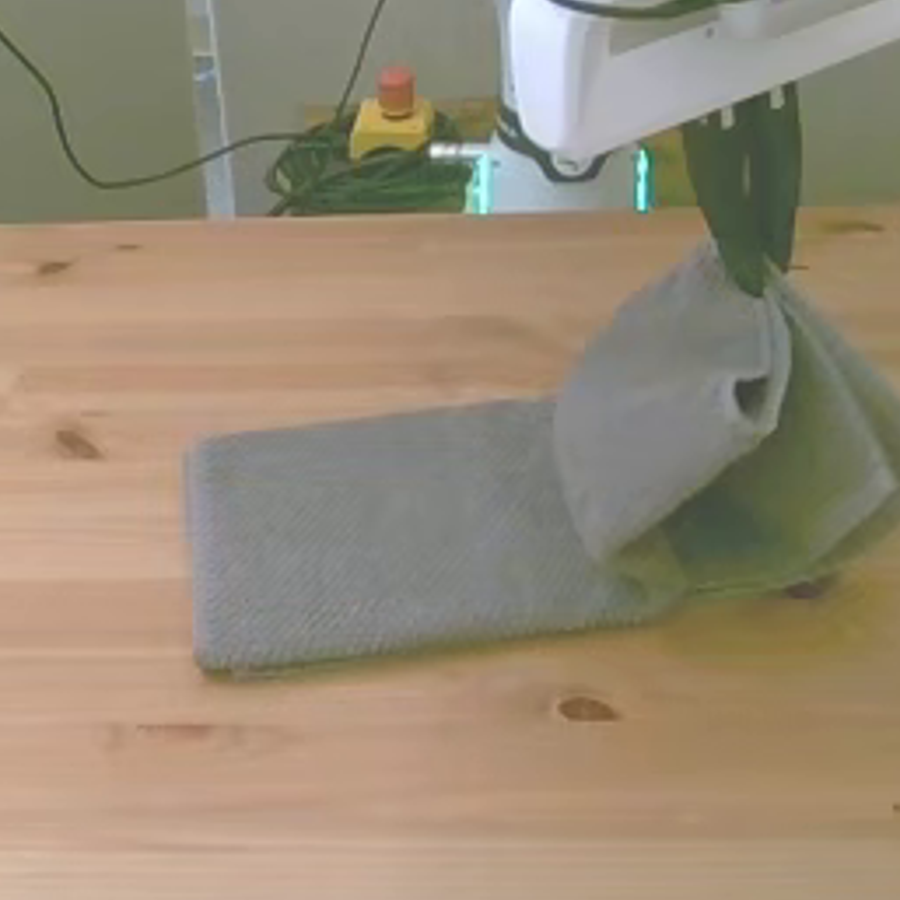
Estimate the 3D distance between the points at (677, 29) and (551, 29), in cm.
6.0
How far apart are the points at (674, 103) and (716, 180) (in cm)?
5.5
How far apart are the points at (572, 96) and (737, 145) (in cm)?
9.8
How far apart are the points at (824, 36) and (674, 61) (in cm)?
7.8
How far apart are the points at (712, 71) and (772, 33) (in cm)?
3.3
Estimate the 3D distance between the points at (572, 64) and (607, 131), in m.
0.037
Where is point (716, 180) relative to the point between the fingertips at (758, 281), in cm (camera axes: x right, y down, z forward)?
-2.9, -4.4, -3.6
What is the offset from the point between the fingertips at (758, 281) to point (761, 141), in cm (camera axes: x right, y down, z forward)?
-1.0, -6.1, -3.9
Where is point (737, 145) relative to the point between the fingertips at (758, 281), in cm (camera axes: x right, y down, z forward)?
-2.2, -5.9, -4.4
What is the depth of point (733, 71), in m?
0.586
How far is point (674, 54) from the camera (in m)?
0.571
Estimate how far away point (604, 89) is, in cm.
56.2
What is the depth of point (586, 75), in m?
0.555
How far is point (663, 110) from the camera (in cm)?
57.7
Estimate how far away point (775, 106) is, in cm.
61.0
